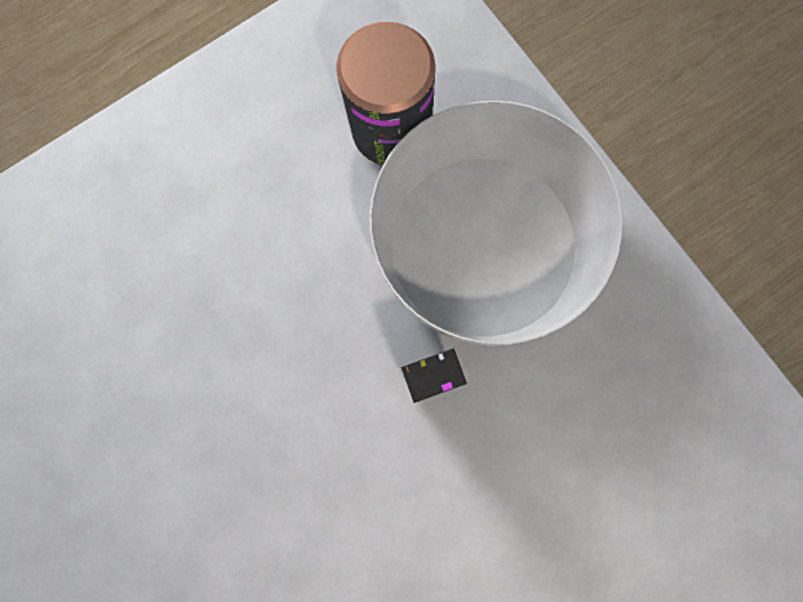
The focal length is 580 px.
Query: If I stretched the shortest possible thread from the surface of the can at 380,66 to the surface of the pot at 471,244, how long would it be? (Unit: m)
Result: 0.006
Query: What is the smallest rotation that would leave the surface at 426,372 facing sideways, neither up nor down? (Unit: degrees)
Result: 90
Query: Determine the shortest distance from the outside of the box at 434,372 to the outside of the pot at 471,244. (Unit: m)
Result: 0.010
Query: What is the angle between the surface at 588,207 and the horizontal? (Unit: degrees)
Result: 80
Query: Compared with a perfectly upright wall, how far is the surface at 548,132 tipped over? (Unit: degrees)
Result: 4
